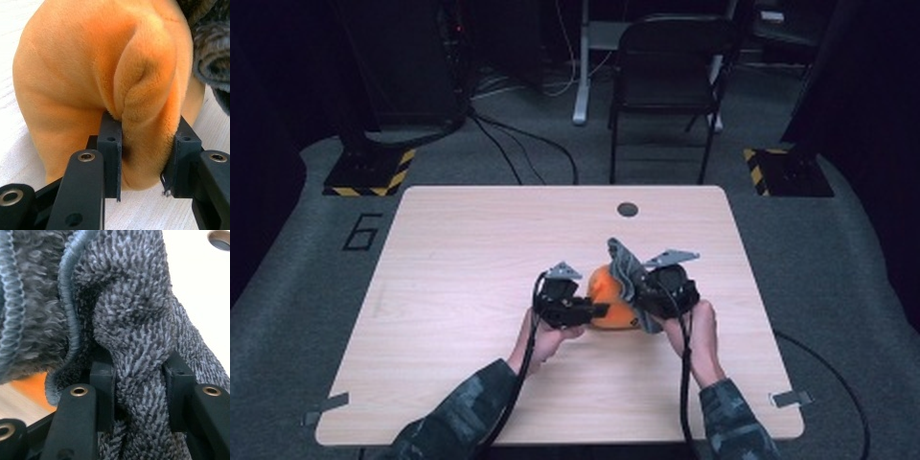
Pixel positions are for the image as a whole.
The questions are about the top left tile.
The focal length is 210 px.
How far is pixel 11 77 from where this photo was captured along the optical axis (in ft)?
0.591

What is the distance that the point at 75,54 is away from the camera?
8.3 cm

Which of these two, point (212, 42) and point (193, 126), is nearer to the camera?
point (212, 42)

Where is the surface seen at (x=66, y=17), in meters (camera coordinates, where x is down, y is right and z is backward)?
(-0.034, -0.017, -0.073)

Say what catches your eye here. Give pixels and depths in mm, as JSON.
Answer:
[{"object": "orange plush cloth", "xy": [86, 81], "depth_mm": 83}]

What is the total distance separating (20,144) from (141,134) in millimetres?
105

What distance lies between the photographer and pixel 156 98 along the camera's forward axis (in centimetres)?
7.2

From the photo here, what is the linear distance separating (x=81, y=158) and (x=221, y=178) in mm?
45

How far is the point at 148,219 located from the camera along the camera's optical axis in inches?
5.92

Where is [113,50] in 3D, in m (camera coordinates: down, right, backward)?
(-0.023, 0.000, -0.073)

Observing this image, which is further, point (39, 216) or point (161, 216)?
point (161, 216)

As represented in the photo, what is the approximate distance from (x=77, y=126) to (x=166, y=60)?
5.3 cm

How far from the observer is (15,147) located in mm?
149

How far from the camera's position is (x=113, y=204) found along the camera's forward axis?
0.148 m

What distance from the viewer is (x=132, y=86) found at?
0.073m

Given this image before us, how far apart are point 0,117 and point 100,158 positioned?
0.389ft

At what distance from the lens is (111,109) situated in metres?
0.085

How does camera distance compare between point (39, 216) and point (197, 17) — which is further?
point (197, 17)
